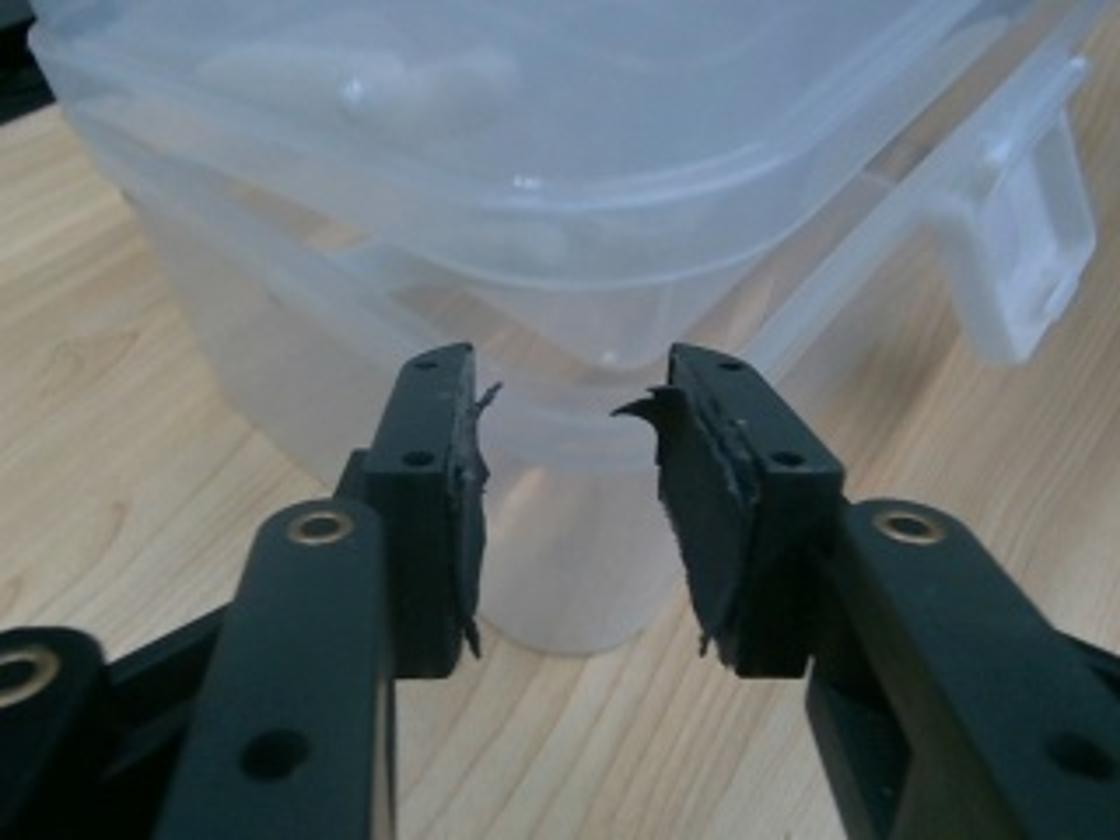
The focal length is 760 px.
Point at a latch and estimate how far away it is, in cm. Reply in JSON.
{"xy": [1027, 246], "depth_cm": 20.8}
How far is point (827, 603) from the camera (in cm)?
8.0
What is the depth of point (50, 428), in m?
0.246
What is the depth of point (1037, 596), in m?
0.208
